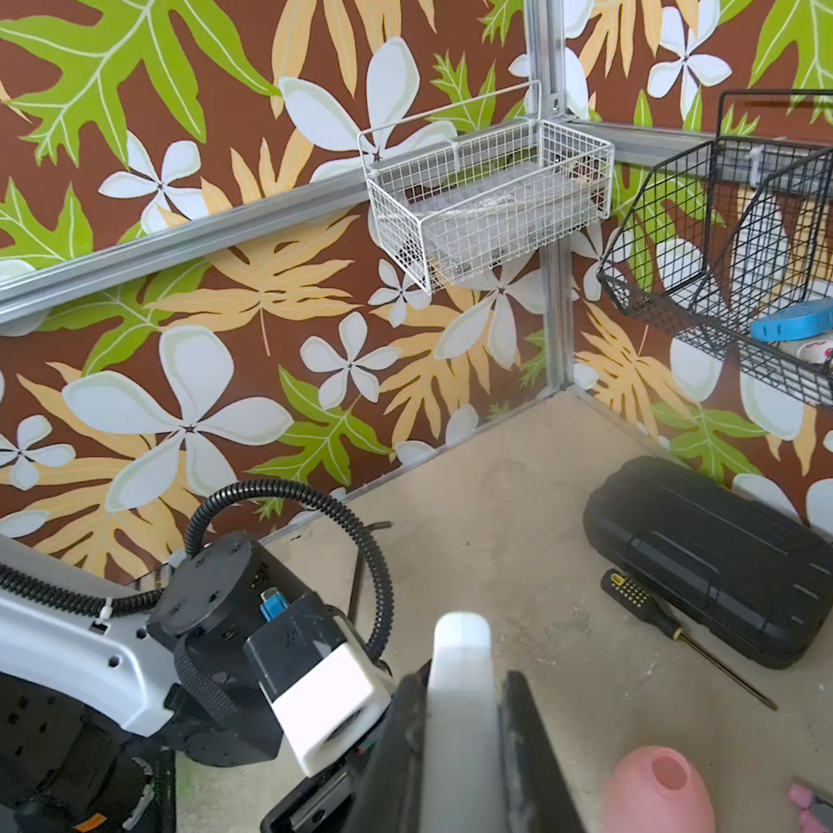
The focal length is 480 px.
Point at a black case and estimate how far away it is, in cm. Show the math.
Pixel: (715, 552)
Edge pixels: (677, 608), (744, 498)
Size in the image = √((744 - 677)² + (608 - 498)²) = 129 px
True size ≈ 14.4 cm
Distance = focal length × true size / size in the image = 480 × 14.4 / 129 = 53.6 cm
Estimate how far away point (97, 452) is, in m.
0.613
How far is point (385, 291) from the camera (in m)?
0.697
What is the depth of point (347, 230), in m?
0.632
